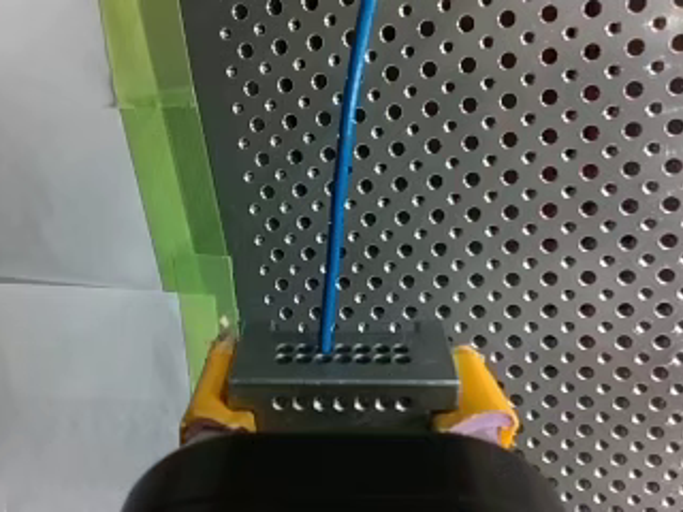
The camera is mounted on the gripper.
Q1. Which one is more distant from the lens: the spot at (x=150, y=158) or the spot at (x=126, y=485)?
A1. the spot at (x=126, y=485)

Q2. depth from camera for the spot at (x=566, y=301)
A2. 37.1 cm

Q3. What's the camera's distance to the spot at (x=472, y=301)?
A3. 38.3 cm

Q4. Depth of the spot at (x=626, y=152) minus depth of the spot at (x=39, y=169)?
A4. -8.3 cm

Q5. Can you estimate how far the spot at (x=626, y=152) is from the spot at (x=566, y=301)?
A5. 8.9 cm

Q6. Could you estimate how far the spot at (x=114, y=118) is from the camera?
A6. 39.4 cm

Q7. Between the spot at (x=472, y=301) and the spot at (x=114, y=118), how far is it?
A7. 24.4 cm

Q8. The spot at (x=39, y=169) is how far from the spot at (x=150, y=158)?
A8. 8.2 cm

